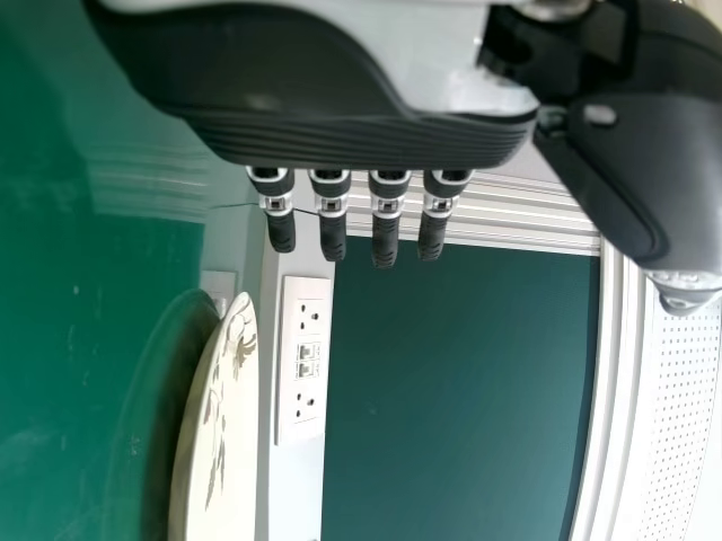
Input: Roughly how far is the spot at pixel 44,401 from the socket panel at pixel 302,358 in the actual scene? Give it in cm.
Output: approximately 45.9 cm
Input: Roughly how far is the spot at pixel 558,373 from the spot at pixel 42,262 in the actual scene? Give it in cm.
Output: approximately 70.0 cm
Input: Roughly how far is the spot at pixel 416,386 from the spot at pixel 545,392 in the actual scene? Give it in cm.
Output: approximately 21.2 cm
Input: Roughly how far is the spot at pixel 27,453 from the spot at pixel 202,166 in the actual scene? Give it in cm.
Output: approximately 15.8 cm
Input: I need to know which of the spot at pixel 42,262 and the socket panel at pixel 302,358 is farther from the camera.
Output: the socket panel at pixel 302,358
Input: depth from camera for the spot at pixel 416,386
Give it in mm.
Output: approximately 602 mm
